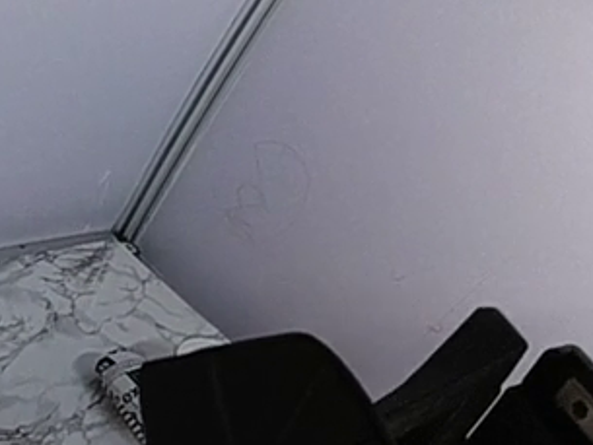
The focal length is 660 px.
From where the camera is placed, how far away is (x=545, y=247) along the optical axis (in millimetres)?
776

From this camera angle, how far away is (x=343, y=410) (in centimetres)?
9.4

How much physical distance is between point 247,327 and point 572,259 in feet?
1.524

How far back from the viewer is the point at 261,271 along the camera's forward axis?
0.932m

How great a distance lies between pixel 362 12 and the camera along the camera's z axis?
0.849 m

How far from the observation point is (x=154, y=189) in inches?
38.14

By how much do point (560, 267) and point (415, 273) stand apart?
0.621ft

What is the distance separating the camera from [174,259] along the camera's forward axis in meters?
0.990

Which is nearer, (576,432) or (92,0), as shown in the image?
(576,432)

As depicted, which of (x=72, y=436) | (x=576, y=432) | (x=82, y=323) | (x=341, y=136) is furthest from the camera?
(x=341, y=136)

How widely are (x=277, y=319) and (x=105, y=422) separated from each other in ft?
1.194

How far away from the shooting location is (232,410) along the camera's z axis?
3.75 inches

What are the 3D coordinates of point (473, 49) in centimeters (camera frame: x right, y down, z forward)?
(22.3, -22.1, 79.5)

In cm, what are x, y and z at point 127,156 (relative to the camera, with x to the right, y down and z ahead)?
(-23.4, -9.4, 89.2)

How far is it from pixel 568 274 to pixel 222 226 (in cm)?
48.5

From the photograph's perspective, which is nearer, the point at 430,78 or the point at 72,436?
the point at 72,436

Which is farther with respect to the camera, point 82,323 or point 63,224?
point 63,224

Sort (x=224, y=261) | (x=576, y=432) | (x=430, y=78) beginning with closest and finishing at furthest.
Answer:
(x=576, y=432) < (x=430, y=78) < (x=224, y=261)

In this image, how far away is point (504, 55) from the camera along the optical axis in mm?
780

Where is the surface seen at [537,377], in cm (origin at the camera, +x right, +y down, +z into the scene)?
(7.9, 4.9, 20.0)

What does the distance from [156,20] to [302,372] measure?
2.394ft

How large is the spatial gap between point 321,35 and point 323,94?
0.267 feet

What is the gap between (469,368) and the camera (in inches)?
7.04
